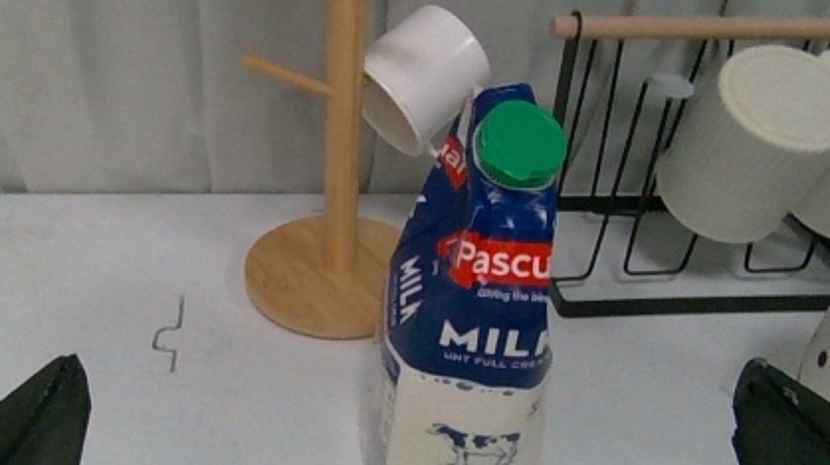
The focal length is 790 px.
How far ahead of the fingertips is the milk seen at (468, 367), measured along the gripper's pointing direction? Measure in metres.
Approx. 0.148 m.
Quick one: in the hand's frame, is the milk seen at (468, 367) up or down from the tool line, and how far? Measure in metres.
0.134 m down.
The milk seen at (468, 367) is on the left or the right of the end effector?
Right.
